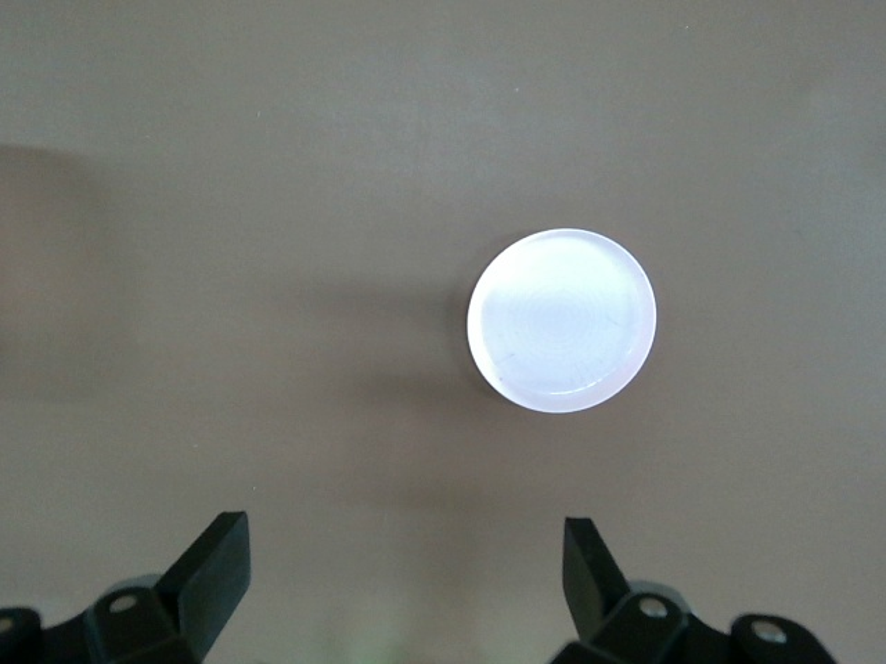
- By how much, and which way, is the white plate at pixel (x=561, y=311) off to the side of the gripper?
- right: 0.129 m
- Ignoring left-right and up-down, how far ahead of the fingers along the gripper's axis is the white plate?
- 0.378 m
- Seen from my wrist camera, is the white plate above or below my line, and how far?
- up: 0.038 m
